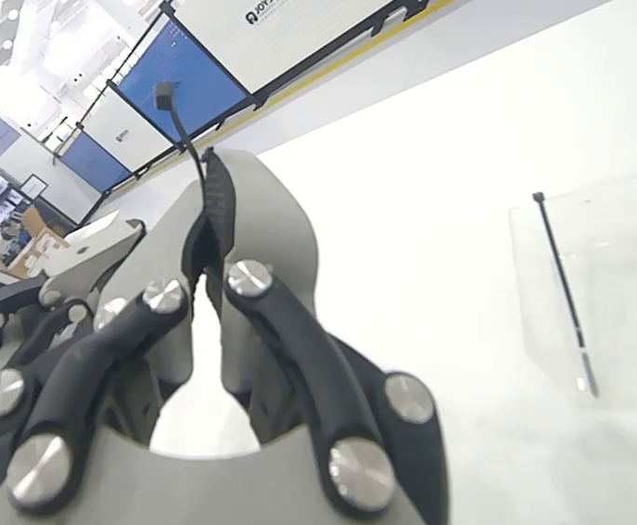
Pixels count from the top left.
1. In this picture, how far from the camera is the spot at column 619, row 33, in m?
0.349
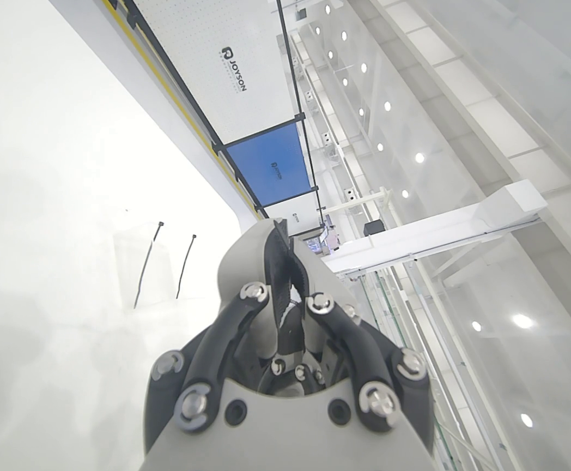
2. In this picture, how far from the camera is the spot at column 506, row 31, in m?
2.298
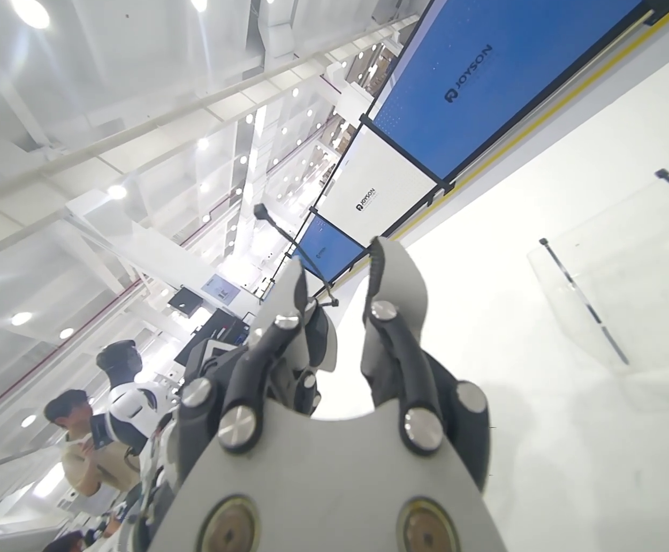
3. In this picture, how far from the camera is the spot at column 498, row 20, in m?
1.319
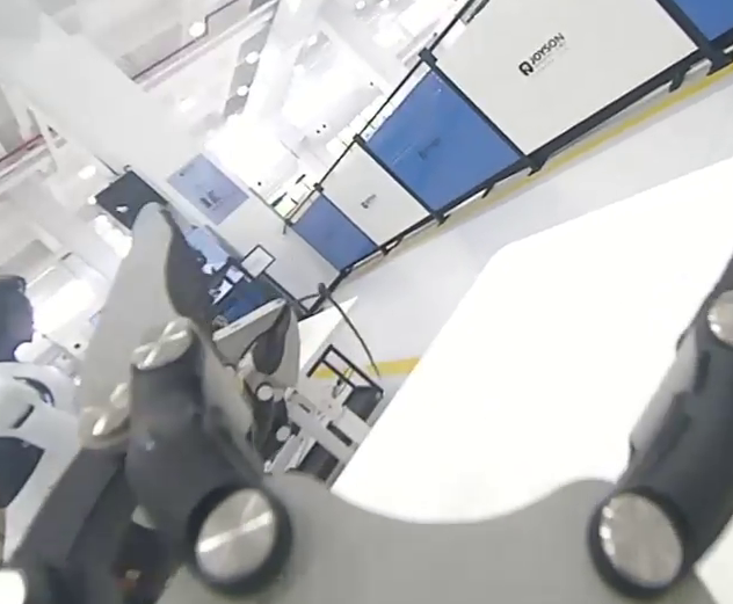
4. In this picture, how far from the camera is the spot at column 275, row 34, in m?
5.733
